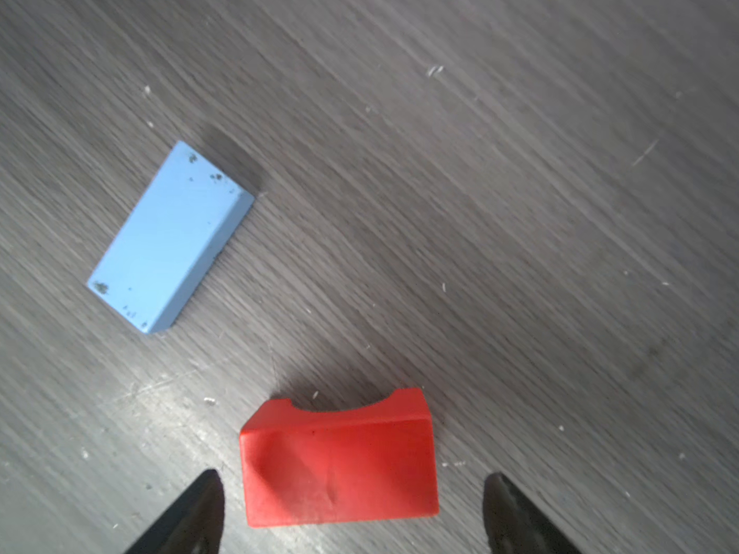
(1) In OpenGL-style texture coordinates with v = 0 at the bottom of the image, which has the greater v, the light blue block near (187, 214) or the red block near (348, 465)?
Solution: the light blue block
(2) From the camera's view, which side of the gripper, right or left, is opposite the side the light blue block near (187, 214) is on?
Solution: right
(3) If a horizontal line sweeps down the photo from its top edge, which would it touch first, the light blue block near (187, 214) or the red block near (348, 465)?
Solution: the light blue block
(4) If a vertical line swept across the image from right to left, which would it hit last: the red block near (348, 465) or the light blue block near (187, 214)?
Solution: the light blue block
